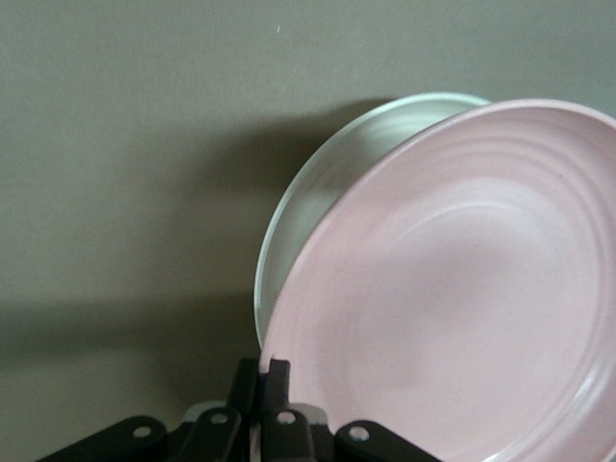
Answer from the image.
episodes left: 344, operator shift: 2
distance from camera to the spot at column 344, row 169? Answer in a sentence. The distance between the lens and the spot at column 344, row 169 is 8.6 inches.
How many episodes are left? 344 episodes
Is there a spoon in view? No, there is no spoon in view.
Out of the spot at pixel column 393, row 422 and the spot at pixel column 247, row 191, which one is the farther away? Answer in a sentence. Given the spot at pixel column 393, row 422 and the spot at pixel column 247, row 191, the farther one from the lens is the spot at pixel column 247, row 191.
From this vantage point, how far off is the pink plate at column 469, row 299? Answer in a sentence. The depth of the pink plate at column 469, row 299 is 6.9 inches.
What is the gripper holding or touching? the edge of a pink plate
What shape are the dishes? round
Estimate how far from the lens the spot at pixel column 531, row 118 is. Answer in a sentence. As far as I can tell, the spot at pixel column 531, row 118 is 5.8 inches from the camera.
